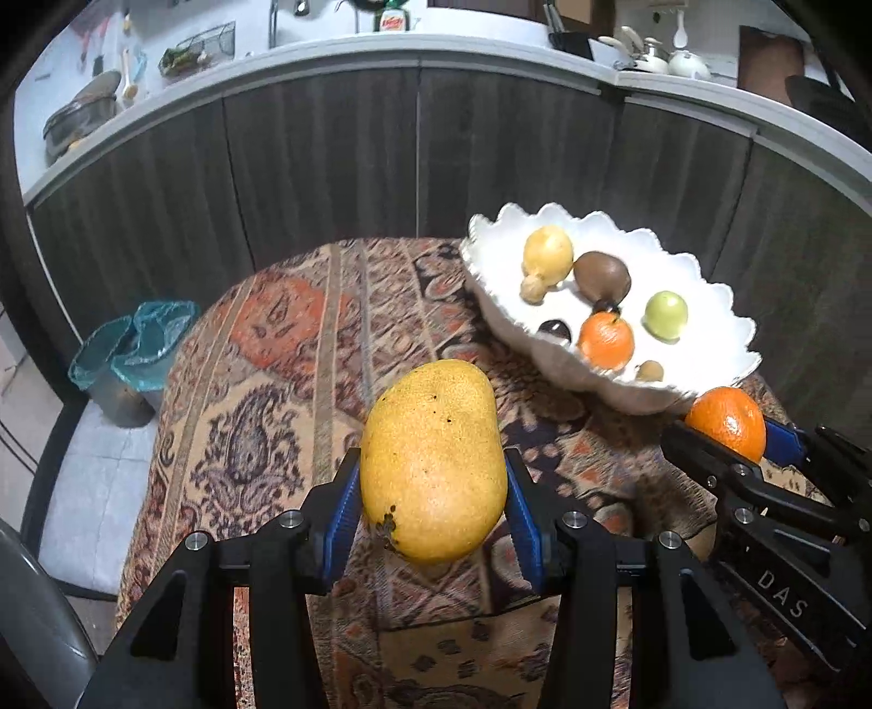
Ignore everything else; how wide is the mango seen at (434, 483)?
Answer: My estimate is 43 mm.
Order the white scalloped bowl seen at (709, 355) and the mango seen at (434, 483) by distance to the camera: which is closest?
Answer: I'd say the mango.
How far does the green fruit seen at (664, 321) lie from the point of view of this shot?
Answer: 255 mm from the camera.
